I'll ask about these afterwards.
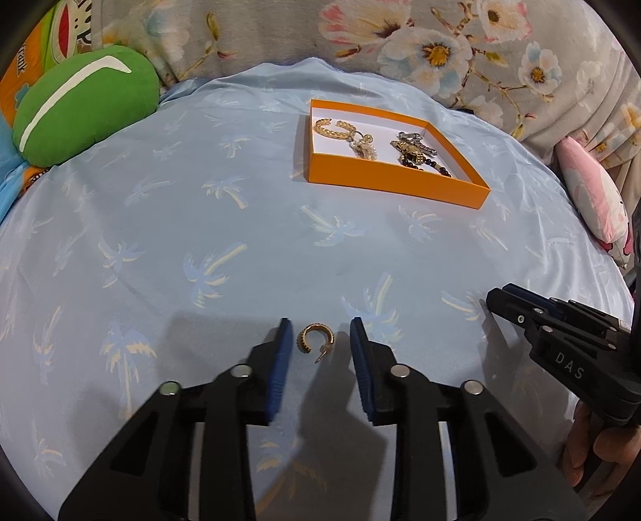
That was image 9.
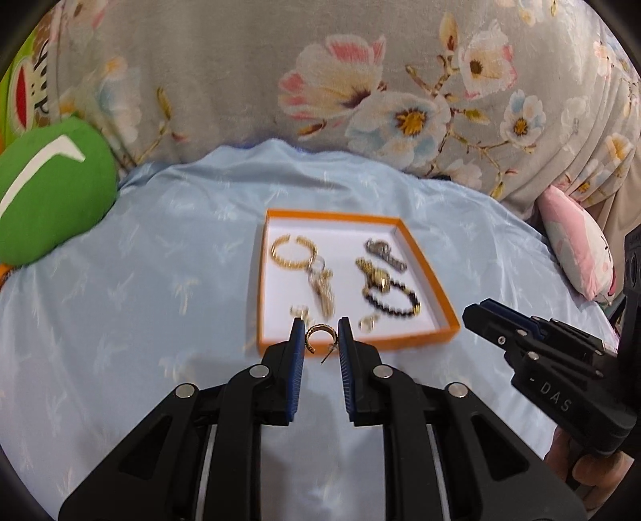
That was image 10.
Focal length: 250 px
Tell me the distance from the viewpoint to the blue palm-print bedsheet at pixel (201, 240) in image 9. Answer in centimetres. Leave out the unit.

16.0

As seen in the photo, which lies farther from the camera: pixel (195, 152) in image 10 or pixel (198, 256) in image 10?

pixel (195, 152) in image 10

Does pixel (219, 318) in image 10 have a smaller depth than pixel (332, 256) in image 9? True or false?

false

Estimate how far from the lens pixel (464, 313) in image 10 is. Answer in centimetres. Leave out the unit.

14.9

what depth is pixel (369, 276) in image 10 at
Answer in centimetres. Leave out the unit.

30.3

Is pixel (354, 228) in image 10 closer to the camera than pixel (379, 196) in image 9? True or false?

false

